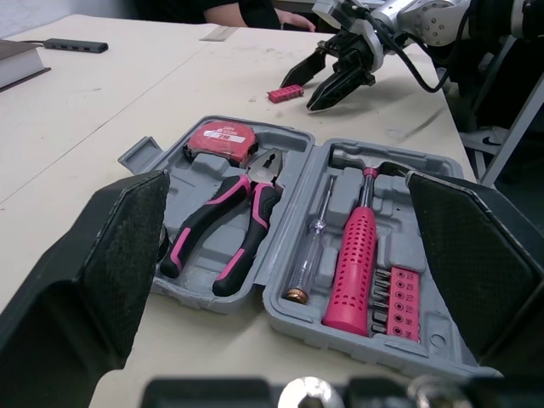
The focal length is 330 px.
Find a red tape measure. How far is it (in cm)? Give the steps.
Location: (222, 135)
Edge pixels: (191, 136), (255, 147)
Size in the image = sqrt((255 - 191)^2 + (147 - 136)^2) = 65 px
Physical size ≈ 5.9 cm
Depth = focal length * physical size / size in the image = 330 * 5.9 / 65 = 30.0 cm
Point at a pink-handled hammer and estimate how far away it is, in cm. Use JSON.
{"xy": [355, 256], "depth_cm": 20.8}
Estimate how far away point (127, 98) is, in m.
0.44
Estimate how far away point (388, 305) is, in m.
0.19
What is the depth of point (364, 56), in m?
0.38
